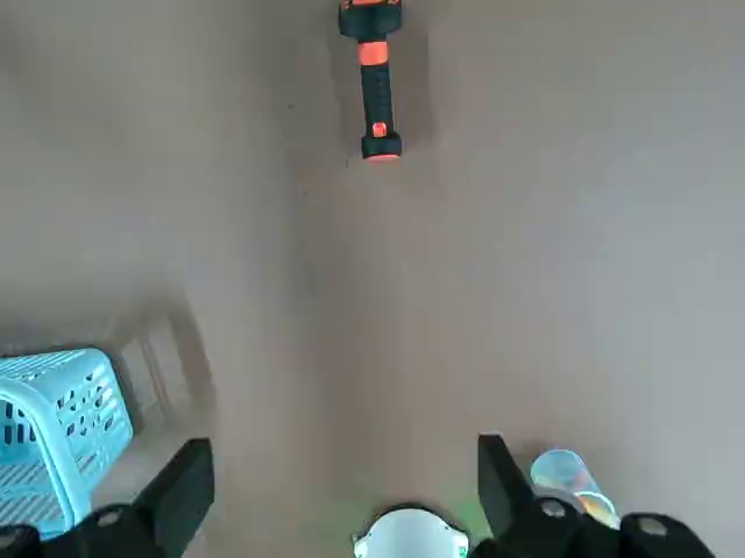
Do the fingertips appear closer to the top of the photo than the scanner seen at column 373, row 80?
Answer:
No
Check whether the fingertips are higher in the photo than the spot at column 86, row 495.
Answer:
Yes
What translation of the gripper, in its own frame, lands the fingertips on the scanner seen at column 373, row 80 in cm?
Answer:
Right 0.6 cm; up 23.5 cm; forward 36.9 cm
